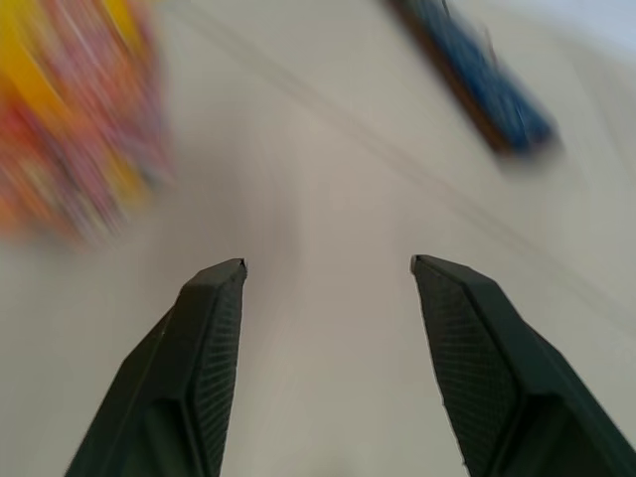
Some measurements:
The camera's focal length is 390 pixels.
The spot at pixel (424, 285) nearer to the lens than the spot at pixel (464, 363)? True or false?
False.

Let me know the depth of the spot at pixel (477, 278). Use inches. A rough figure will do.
Approximately 3 in.

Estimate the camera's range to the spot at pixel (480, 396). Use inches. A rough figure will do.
Approximately 3 in.

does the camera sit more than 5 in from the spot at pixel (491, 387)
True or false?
False.

